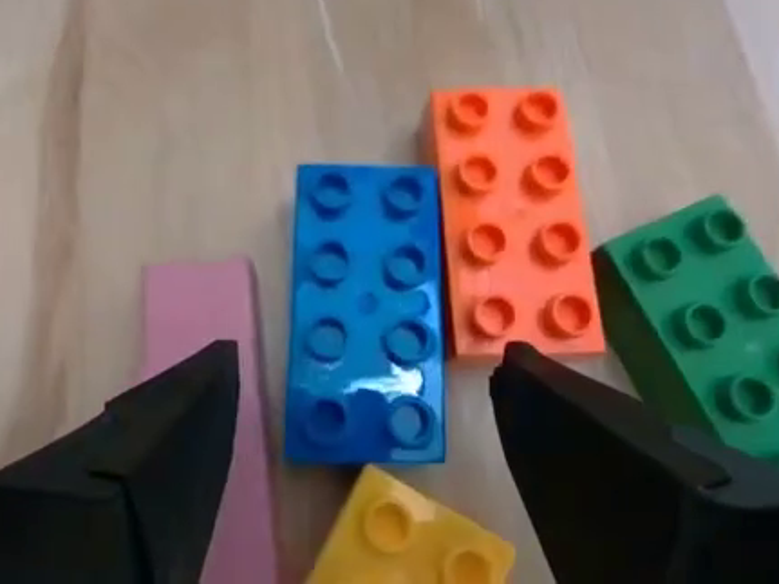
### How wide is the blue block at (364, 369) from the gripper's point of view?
31 mm

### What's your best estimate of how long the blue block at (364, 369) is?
62 mm

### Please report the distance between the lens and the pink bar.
128 mm

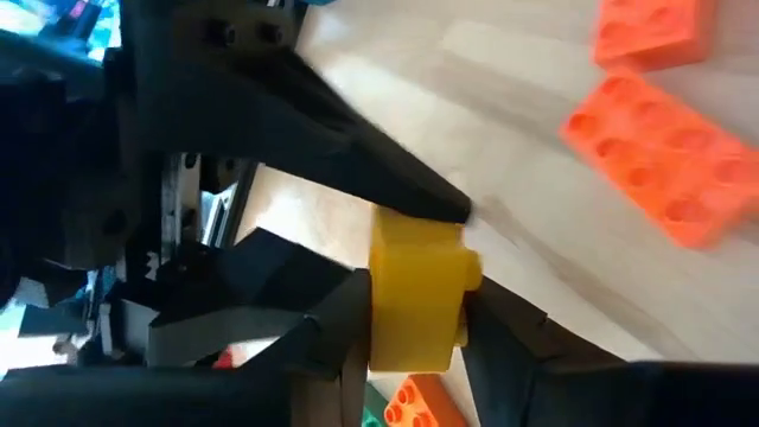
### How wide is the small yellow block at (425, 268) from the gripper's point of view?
21 mm

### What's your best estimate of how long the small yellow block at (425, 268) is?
36 mm

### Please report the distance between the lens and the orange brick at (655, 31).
131 mm

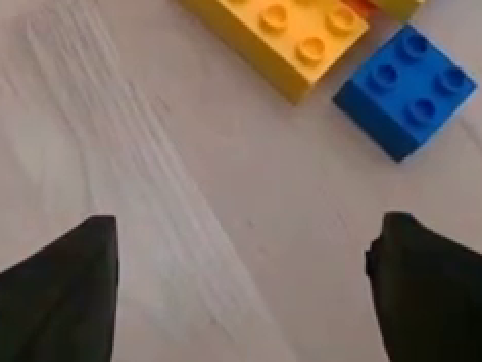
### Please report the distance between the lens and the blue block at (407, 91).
216 mm

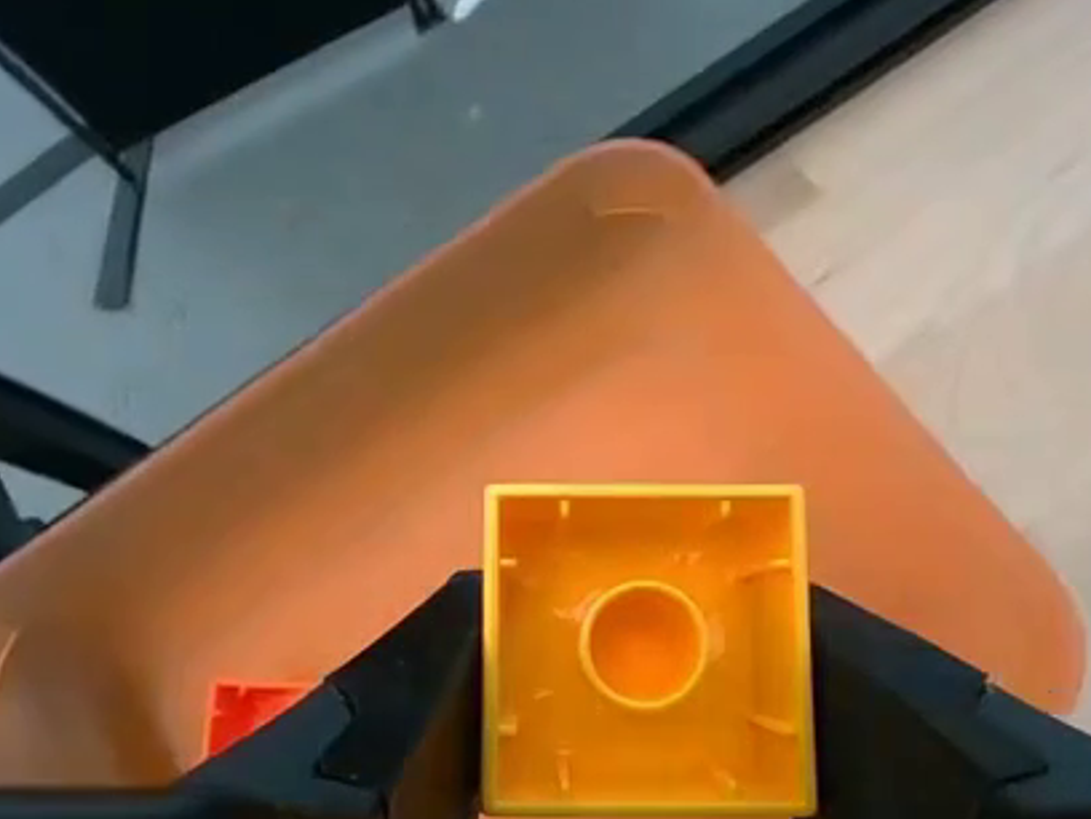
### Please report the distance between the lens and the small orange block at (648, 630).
87 mm

